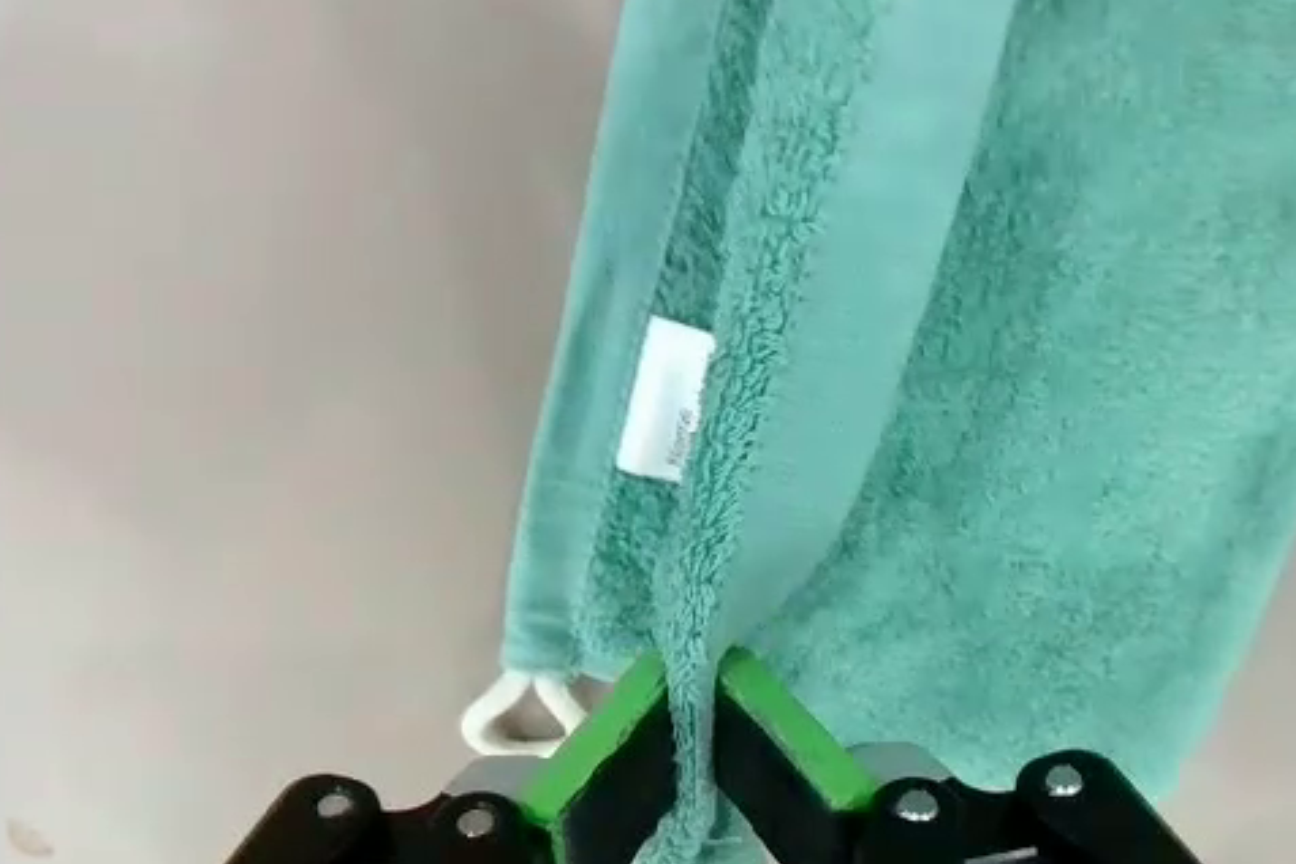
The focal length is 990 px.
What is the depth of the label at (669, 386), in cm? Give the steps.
Real size: about 3.0 cm
Opposite edges: (648, 476), (684, 325)
Apparent size = sqrt((684 - 648)^2 + (476 - 325)^2) = 155 px
Depth = focal length * real size / apparent size = 990 * 3.0 / 155 = 19.2 cm
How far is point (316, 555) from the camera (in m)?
0.21
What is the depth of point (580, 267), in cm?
17.7
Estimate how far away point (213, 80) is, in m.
0.18
